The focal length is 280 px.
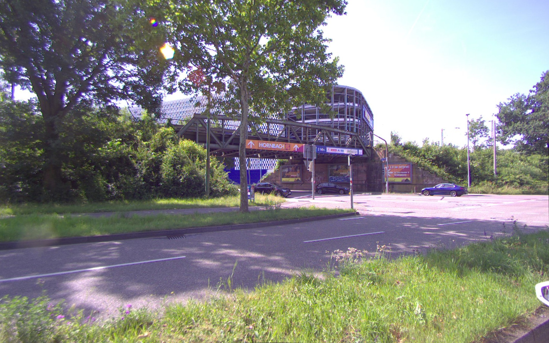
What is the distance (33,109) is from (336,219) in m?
18.7

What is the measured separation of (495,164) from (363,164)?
71.1ft

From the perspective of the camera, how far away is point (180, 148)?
22.1 meters

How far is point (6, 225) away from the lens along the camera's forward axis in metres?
7.80

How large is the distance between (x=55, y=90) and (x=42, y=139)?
10.6ft

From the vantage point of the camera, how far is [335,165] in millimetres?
44325

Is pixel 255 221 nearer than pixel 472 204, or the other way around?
pixel 255 221

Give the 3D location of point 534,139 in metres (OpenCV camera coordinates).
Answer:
(48.03, -6.02, 52.48)

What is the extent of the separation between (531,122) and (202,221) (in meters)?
64.6

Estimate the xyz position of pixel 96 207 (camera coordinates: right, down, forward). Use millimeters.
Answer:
(-8639, 1578, 13527)

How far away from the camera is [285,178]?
1887 inches

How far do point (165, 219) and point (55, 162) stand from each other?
10505mm

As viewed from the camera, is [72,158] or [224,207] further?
[72,158]

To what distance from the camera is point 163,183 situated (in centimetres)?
1969

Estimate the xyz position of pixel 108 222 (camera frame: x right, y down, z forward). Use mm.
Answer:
(-5858, 1629, 9800)

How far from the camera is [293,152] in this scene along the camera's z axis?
40108 mm

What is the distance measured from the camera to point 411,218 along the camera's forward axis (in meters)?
11.5

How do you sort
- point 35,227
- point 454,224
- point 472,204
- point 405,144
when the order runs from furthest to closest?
point 405,144 → point 472,204 → point 454,224 → point 35,227

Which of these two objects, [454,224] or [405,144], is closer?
[454,224]

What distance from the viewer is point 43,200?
53.3 ft

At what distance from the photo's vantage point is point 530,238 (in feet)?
18.5

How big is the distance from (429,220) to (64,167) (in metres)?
21.0

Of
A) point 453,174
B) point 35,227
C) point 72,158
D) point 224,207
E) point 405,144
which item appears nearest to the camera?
point 35,227
